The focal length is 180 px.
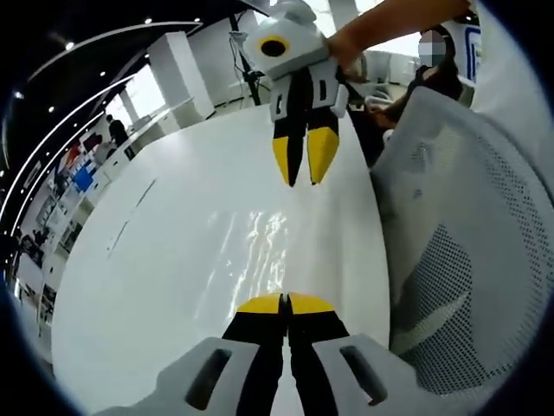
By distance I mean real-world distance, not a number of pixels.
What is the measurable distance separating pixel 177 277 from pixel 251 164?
263mm

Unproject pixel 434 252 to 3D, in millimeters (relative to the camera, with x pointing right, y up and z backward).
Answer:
(149, -42, -131)

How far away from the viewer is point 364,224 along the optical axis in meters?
0.220

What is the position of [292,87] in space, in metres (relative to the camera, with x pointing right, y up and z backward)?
(0.010, 0.130, -0.165)

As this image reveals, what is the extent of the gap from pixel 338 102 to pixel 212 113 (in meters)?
4.561

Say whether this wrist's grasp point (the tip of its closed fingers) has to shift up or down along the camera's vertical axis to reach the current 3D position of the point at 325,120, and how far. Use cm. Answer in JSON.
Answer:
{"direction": "up", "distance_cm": 13.0}

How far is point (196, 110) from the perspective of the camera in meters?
3.265

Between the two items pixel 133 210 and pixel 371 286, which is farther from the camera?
pixel 133 210

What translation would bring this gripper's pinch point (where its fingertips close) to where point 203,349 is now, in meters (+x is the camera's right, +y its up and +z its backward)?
(-0.027, -0.002, 0.076)

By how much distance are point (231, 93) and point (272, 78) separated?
15.227ft

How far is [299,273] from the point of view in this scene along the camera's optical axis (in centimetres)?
20.0

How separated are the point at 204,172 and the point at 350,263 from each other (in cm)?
37.4

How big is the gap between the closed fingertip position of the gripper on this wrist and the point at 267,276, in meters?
0.088

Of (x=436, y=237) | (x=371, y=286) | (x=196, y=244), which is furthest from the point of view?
(x=196, y=244)

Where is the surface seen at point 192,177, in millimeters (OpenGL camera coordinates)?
(-223, 79, -411)

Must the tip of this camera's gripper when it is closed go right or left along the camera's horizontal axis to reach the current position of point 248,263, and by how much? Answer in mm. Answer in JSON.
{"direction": "left", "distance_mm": 41}

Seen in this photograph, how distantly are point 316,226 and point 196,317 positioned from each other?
199 mm

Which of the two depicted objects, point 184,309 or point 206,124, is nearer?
point 184,309

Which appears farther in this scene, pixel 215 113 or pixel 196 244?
pixel 215 113

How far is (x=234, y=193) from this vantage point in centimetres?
32.3

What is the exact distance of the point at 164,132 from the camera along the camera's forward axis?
240.0cm

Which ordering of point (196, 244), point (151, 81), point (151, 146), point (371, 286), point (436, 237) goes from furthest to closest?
point (151, 81) → point (151, 146) → point (196, 244) → point (371, 286) → point (436, 237)

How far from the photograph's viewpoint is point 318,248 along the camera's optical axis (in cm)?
21.5

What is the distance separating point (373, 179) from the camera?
27.9 cm

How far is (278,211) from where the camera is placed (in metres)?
0.269

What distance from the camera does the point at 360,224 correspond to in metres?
0.222

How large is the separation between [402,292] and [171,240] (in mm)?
357
